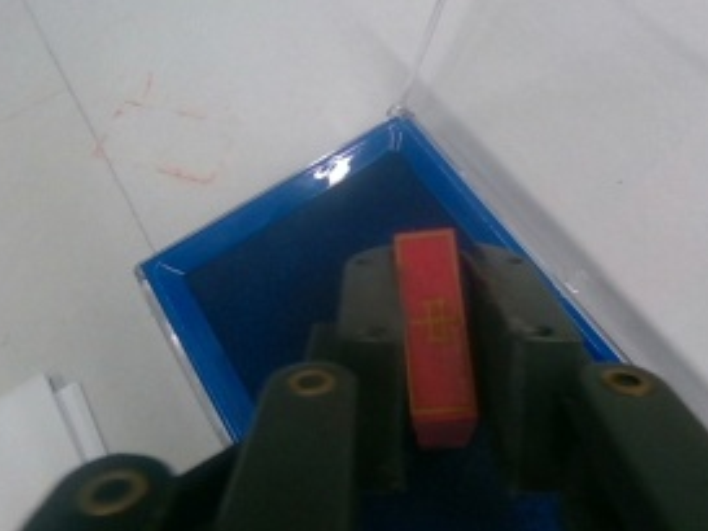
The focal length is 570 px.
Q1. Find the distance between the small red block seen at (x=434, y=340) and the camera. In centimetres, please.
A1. 9.0 centimetres.

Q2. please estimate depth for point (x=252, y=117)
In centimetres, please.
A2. 18.4 centimetres.

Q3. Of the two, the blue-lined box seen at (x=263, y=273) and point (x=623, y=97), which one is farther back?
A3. Point (x=623, y=97).

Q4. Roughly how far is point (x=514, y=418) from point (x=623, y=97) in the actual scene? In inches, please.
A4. 5.5 inches.

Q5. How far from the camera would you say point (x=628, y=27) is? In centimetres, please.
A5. 18.4 centimetres.

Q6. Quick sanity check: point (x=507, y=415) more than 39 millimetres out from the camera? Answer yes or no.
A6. Yes.

